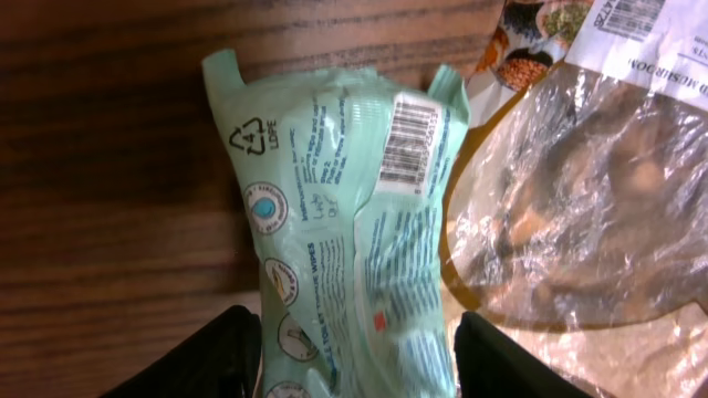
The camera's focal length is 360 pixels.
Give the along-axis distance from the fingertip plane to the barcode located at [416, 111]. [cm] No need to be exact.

2 centimeters

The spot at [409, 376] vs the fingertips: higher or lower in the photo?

Lower

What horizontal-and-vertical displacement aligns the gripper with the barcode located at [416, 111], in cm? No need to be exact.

Right: 2 centimeters; up: 5 centimeters

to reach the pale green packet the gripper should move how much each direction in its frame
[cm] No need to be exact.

Left: 0 centimeters; up: 5 centimeters; forward: 1 centimeter

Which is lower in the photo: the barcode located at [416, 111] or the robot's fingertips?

The robot's fingertips

